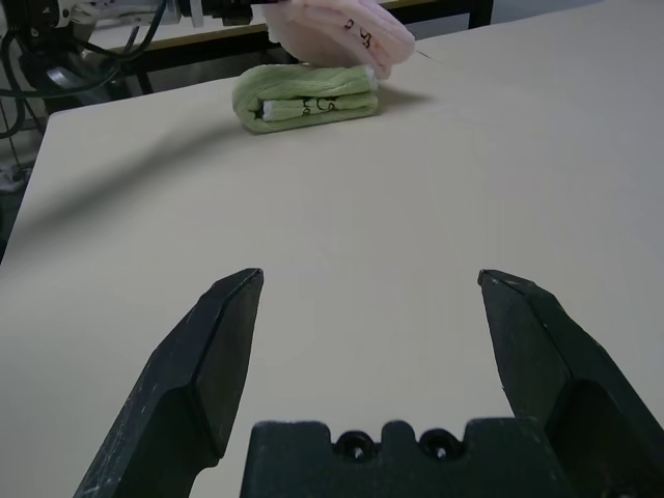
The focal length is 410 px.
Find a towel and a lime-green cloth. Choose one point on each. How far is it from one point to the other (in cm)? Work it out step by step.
Towel: at (330, 33), depth ~ 46.8 cm
Lime-green cloth: at (275, 98), depth ~ 48.6 cm
Offset in the image plane ~ 9.5 cm
Depth offset = 48.6 - 46.8 = 1.8 cm
Distance = sqrt(offset in the image plane**2 + depth offset**2) = sqrt(9.5**2 + 1.8**2) = 9.7 cm
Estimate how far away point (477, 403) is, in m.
0.203
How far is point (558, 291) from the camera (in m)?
0.259
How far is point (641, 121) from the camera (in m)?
0.459
